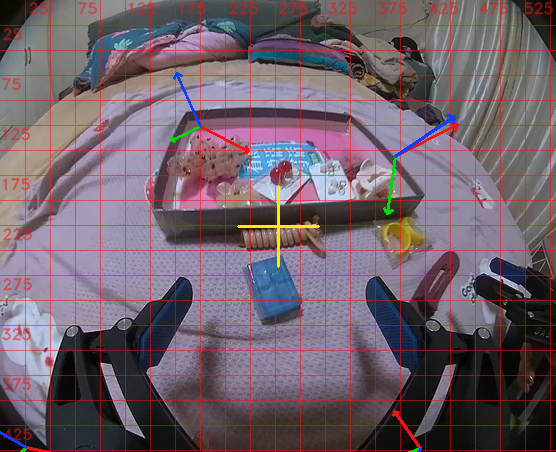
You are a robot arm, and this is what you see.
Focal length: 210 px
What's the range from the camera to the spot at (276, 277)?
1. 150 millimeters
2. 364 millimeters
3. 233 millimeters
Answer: 1. 150 millimeters
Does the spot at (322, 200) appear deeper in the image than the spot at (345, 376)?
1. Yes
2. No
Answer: 1. Yes
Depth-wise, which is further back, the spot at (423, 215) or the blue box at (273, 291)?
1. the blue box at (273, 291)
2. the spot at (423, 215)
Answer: 2. the spot at (423, 215)
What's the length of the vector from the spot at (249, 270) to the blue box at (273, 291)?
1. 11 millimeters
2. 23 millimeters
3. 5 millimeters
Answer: 2. 23 millimeters
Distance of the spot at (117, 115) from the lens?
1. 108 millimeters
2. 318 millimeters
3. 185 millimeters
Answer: 2. 318 millimeters
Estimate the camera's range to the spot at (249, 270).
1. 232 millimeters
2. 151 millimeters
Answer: 2. 151 millimeters
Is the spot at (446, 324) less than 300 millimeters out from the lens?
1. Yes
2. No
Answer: 1. Yes
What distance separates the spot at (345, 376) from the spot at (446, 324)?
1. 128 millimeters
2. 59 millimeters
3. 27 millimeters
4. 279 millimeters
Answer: 1. 128 millimeters
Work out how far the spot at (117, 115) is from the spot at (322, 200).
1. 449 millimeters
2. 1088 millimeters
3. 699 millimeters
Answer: 1. 449 millimeters
